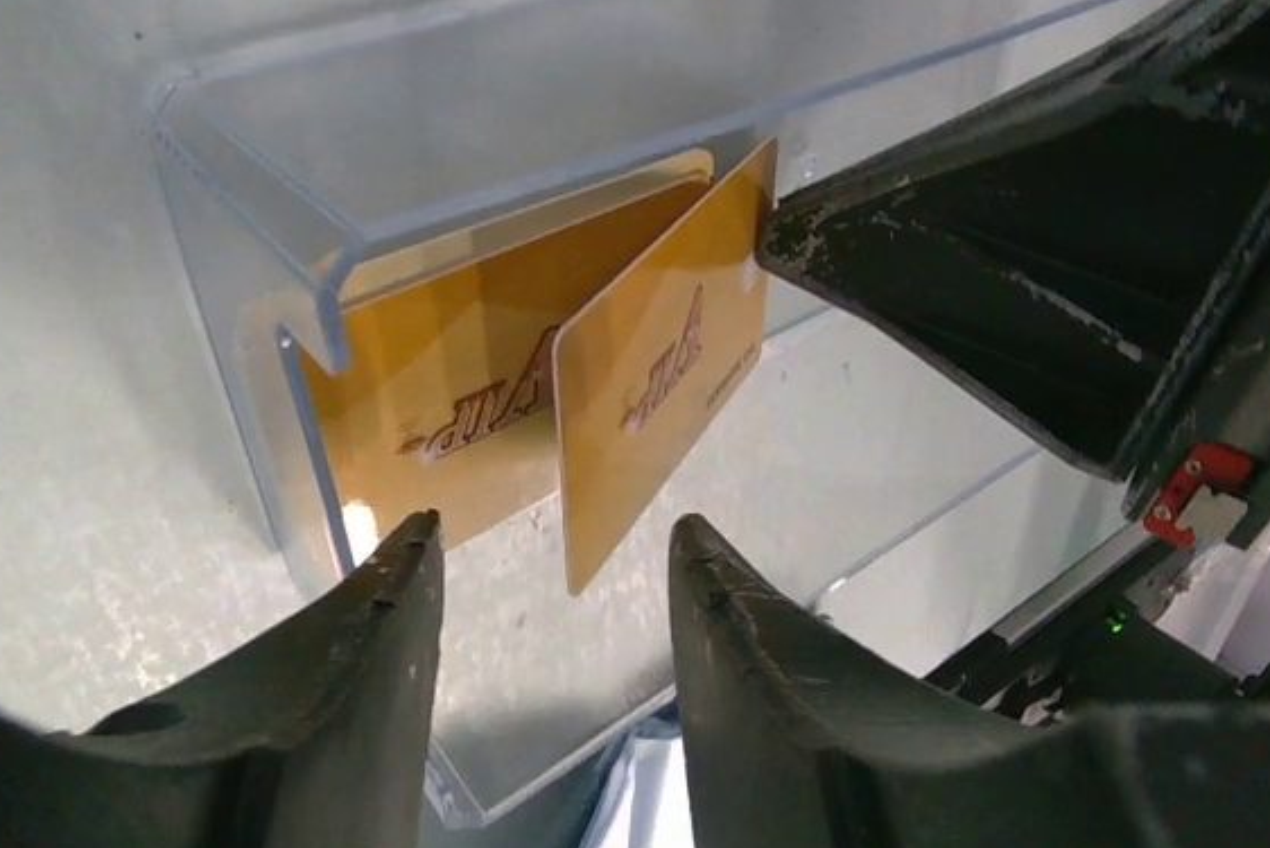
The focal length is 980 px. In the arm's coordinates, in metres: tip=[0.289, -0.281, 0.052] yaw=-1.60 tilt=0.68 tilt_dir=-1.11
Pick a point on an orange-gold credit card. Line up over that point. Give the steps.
Orange-gold credit card: pixel (658, 349)
Spot straight below the gripper: (477, 458)
Error right in the picture ≈ 0.035 m
Error up in the picture ≈ 0.013 m
Picture right, in the arm's axes = (cos(yaw), sin(yaw)) = (cos(-1.60), sin(-1.60)) = (-0.029, -1.000)
Picture up, in the arm's axes = (-sin(yaw), cos(yaw)) = (1.000, -0.029)
Move = error right · picture right + error up · picture up = 0.035 · (-0.029, -1.000) + 0.013 · (1.000, -0.029) = (0.012, -0.035) m
New position = tip + move = (0.289, -0.281) + (0.012, -0.035) = (0.301, -0.316) m
Length of the move = √(0.012² + (-0.035)²) = 0.037 m
Lined up before moving (within 0.02 m)? 0.037 ≥ 0.02, so no
